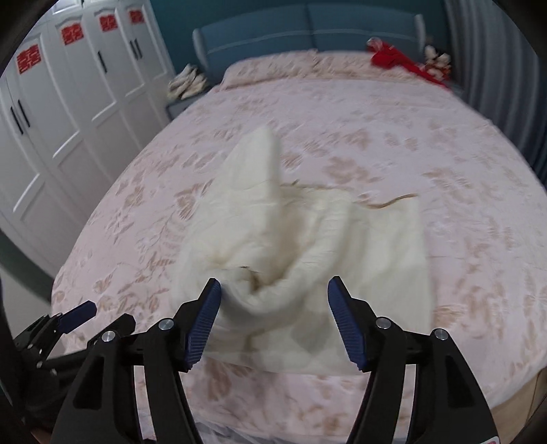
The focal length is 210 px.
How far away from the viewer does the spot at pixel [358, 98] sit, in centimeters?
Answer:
72.1 centimeters
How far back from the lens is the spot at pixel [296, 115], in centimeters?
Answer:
67.0 centimeters
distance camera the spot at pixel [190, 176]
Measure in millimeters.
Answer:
547 millimeters
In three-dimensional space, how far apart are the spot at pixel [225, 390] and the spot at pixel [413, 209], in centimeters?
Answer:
34.2 centimeters
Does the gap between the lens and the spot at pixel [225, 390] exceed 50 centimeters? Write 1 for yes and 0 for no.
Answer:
0
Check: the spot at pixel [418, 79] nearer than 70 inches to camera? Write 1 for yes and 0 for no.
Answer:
1
